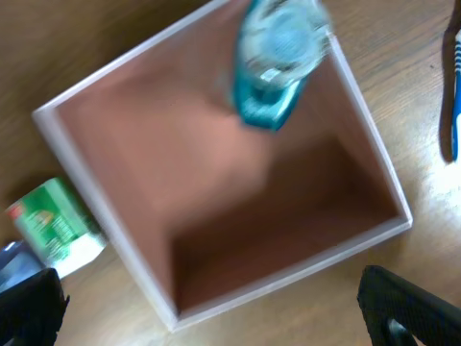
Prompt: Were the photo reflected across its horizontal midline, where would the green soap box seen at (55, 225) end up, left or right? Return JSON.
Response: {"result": "left"}

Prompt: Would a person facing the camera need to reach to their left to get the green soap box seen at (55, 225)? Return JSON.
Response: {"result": "no"}

